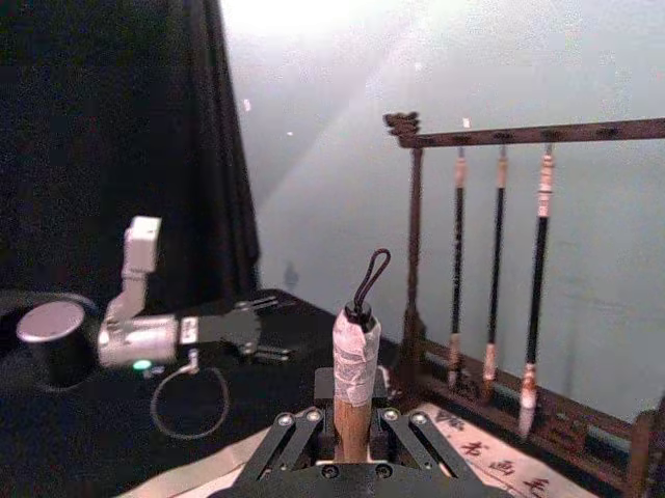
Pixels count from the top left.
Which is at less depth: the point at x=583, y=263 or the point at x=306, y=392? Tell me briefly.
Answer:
the point at x=583, y=263
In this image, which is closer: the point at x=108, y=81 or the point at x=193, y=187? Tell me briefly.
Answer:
The point at x=108, y=81 is nearer.
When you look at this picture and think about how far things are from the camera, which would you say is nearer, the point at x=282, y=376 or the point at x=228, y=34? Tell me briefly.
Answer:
Pretty sure it's the point at x=282, y=376.
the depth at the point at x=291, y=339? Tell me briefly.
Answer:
I'd estimate 29.8 inches.
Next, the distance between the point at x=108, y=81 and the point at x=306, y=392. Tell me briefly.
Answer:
approx 31.3 inches
